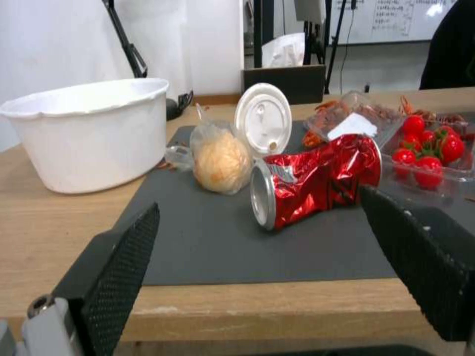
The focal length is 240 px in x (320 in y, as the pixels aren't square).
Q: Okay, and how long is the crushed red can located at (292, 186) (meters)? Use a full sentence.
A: The estimated length of the crushed red can located at (292, 186) is 0.140 m.
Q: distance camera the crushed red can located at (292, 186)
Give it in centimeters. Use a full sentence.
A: The distance from the camera to the crushed red can located at (292, 186) is 23.9 cm.
